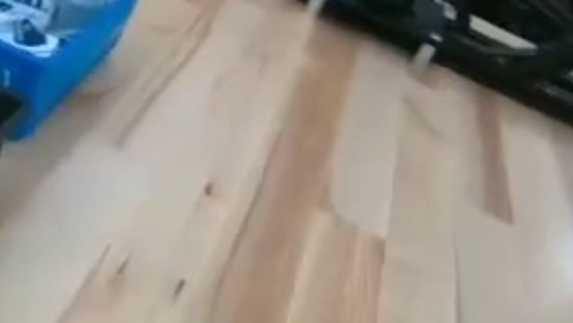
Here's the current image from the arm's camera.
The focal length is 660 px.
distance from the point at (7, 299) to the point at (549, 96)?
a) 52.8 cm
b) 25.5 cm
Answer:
a
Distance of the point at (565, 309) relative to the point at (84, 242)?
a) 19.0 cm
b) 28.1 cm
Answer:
b
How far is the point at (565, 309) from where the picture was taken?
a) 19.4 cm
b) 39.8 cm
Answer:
b
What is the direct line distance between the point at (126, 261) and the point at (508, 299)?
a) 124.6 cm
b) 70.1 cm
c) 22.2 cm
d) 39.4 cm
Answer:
c
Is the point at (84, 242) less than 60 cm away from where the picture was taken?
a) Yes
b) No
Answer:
a
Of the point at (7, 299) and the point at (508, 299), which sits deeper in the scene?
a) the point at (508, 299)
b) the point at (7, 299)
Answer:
a
